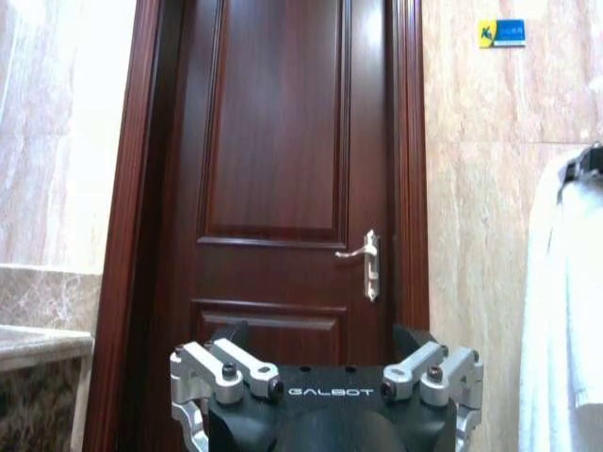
Checking: how far is the door seen at <282, 187> from my camera right now? No need to be exact. The door seen at <282, 187> sits about 0.93 m away.
Checking: how far is point <347, 155> from my camera right now? No need to be exact. Point <347, 155> sits about 0.93 m away.
Checking: how far is point <336, 59> from my camera right now? No need to be exact. Point <336, 59> sits about 0.98 m away.
Checking: how far is point <484, 201> from my camera right now? No need to be exact. Point <484, 201> sits about 0.79 m away.
Checking: how far is point <241, 61> from my camera right now? No need to be exact. Point <241, 61> sits about 0.99 m away.
